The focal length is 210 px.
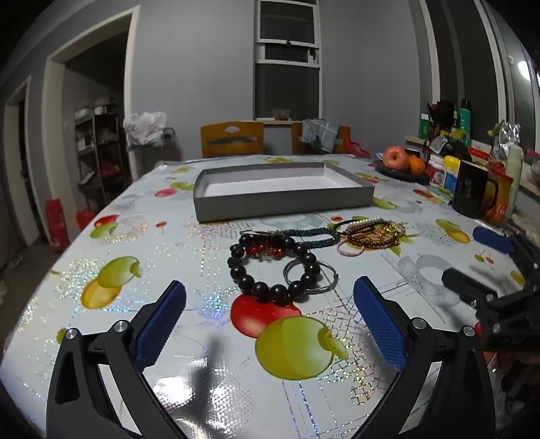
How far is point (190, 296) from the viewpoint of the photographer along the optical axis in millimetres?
161

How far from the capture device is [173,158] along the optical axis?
135.1 centimetres

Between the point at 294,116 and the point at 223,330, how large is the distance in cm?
151.4

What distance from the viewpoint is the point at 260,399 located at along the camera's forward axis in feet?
0.284

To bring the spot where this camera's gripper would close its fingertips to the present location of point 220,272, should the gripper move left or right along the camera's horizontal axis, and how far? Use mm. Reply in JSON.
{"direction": "left", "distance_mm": 47}

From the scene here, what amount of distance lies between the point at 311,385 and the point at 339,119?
169.2cm

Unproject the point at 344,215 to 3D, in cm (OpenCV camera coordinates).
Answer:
(11.3, -1.2, 30.3)

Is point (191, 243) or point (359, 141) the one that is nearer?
point (191, 243)

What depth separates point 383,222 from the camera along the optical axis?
0.846 ft

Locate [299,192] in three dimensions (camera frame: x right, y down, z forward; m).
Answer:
(0.041, -0.043, 0.291)

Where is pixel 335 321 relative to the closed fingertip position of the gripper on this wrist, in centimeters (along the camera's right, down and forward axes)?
(4.9, 3.9, 0.8)

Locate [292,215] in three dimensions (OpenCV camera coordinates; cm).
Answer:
(3.3, -1.1, 30.2)

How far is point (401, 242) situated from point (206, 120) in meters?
1.416

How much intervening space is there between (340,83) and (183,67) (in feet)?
3.850

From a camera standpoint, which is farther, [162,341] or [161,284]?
[161,284]

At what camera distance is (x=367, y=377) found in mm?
93

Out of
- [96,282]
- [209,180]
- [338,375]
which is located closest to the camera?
[338,375]

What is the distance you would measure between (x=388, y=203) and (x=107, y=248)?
18.68 inches

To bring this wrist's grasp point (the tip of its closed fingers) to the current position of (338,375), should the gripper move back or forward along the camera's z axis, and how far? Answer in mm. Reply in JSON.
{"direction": "back", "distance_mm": 32}

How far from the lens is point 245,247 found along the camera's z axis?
205mm

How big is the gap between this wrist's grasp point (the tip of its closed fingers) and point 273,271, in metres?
0.063

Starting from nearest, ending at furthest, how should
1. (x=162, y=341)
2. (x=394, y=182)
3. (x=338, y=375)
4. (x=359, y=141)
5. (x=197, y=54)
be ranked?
1. (x=162, y=341)
2. (x=338, y=375)
3. (x=394, y=182)
4. (x=197, y=54)
5. (x=359, y=141)

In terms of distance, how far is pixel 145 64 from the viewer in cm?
96.3

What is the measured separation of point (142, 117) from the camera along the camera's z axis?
97.1 cm

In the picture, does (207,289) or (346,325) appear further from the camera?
(207,289)

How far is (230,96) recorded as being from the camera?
122.3 cm

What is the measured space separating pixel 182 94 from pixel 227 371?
1.549 m
